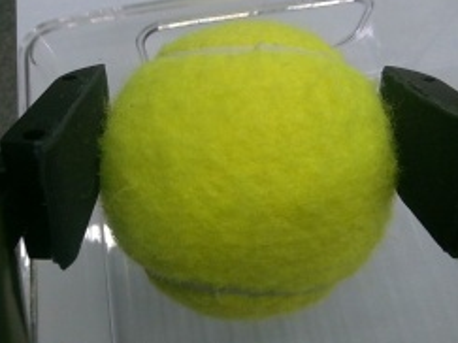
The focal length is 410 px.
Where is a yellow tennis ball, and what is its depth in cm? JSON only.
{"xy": [245, 174], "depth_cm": 8.0}
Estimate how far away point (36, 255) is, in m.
0.081
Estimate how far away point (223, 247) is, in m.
0.083
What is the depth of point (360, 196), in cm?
8.6
